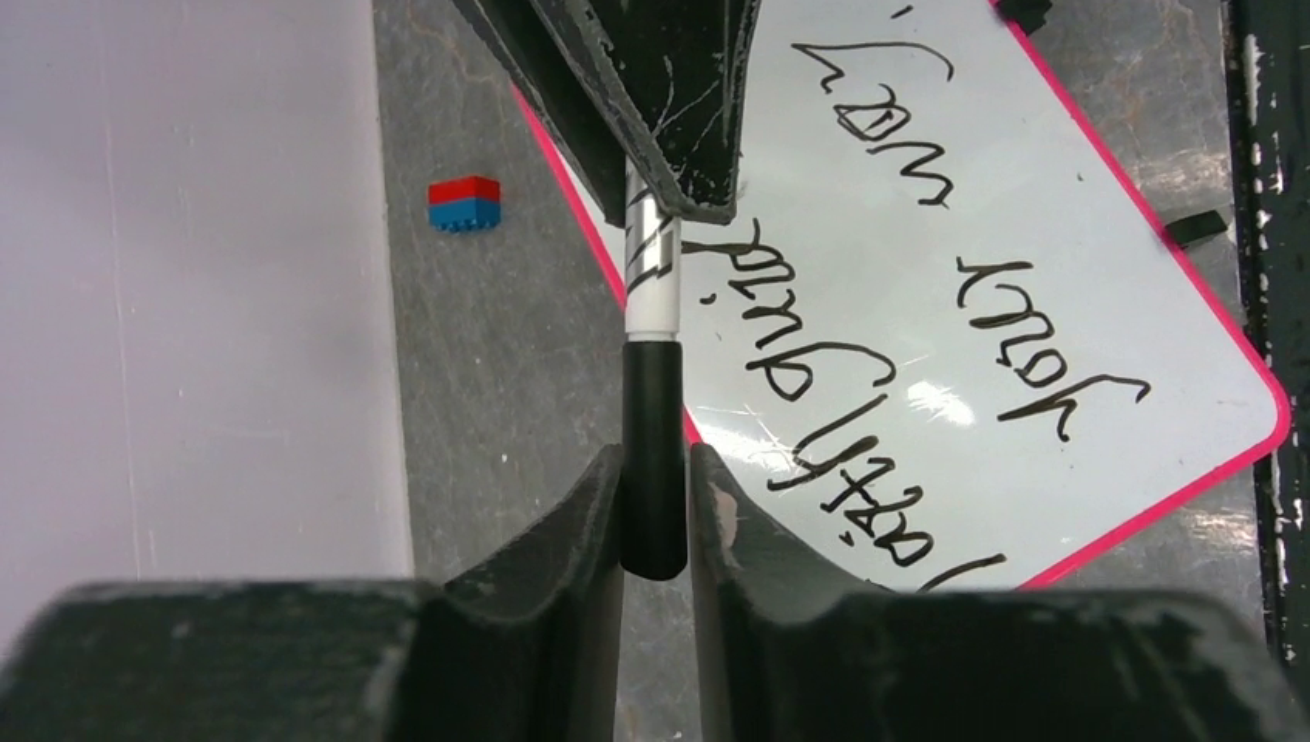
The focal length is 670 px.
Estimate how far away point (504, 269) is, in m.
0.631
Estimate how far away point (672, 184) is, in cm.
11.0
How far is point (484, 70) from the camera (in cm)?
63.5
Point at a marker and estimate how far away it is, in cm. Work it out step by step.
Location: (652, 483)
Opposite edges: (653, 195), (653, 578)
Size in the image = 578 − 195 = 383 px
True size ≈ 6.8 cm
Depth = focal length × true size / size in the image = 670 × 6.8 / 383 = 11.9 cm
